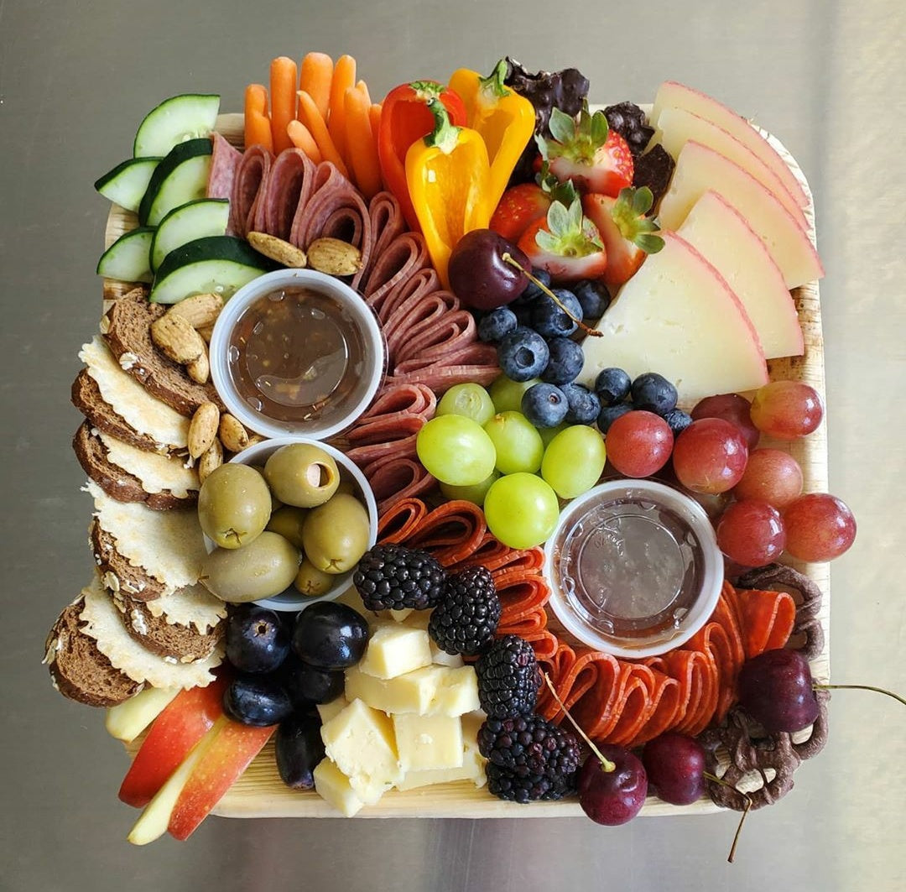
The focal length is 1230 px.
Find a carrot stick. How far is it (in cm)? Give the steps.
Position in the image: (339, 101)
Opposite edges: (343, 55), (343, 159)
Size in pixels = 159 - 55 = 104 px
True size ≈ 3.7 cm
Depth = focal length × true size / size in pixels = 1230 × 3.7 / 104 = 43.8 cm
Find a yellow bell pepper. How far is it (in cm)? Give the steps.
Position in the image: (448, 185)
Opposite edges: (437, 99), (448, 285)
Size in pixels = √((448 - 437)² + (285 - 99)²) = 186 px
True size ≈ 6.5 cm
Depth = focal length × true size / size in pixels = 1230 × 6.5 / 186 = 43.0 cm
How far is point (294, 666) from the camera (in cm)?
42.2
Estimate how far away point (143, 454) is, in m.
0.416
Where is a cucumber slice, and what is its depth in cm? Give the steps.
Position in the image: (207, 268)
Opposite edges: (154, 282), (267, 258)
Size in pixels = √((267 - 154)² + (282 - 258)²) = 116 px
True size ≈ 4.0 cm
Depth = focal length × true size / size in pixels = 1230 × 4.0 / 116 = 42.4 cm
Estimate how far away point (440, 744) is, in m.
0.407
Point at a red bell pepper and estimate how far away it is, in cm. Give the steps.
Position in the image: (408, 132)
Opposite edges: (407, 222), (427, 80)
Size in pixels = √((427 - 407)² + (222 - 80)²) = 143 px
True size ≈ 5.0 cm
Depth = focal length × true size / size in pixels = 1230 × 5.0 / 143 = 43.0 cm
